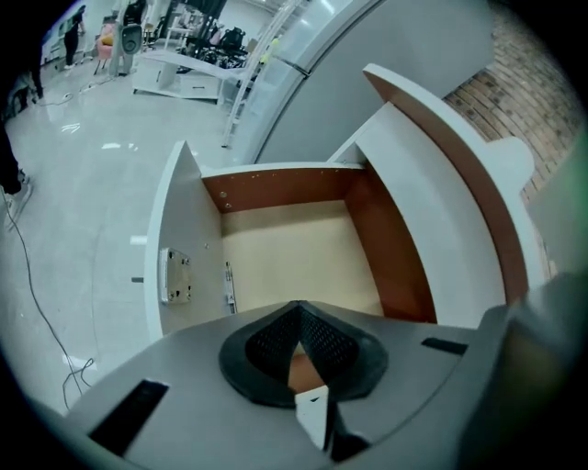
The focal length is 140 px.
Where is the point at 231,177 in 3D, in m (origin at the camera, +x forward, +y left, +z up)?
(0.176, 0.089, 0.077)

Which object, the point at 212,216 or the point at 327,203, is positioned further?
the point at 327,203

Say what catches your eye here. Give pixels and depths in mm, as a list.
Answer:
- open drawer (286, 252): 236 mm

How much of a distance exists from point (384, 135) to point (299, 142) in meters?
0.399

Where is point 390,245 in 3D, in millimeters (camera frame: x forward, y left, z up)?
(192, -146, -20)

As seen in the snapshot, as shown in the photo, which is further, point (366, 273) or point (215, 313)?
point (366, 273)

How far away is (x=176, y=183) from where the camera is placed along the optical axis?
10.3 centimetres

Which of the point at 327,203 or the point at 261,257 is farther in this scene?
the point at 327,203

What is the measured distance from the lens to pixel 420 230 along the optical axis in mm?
117

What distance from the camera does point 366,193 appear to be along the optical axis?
223 mm

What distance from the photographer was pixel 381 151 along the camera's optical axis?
145 millimetres

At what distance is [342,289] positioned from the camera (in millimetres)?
225

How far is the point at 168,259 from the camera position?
75 millimetres

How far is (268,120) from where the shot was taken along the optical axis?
0.350 meters

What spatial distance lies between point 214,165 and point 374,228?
0.942m

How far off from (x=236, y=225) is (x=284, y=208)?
9.5 centimetres

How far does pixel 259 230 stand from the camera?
0.243 meters

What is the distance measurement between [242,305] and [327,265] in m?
0.156
